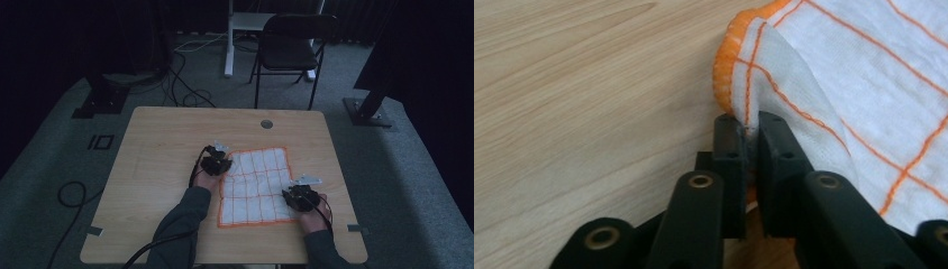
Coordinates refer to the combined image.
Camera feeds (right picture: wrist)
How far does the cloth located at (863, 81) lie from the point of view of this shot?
133 millimeters

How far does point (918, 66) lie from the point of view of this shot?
139 millimeters

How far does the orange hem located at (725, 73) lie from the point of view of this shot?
100 millimeters

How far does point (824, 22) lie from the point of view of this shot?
147 millimeters

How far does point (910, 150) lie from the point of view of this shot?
119 millimeters

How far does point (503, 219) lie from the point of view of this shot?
99 millimeters

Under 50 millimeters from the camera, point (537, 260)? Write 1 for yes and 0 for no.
0

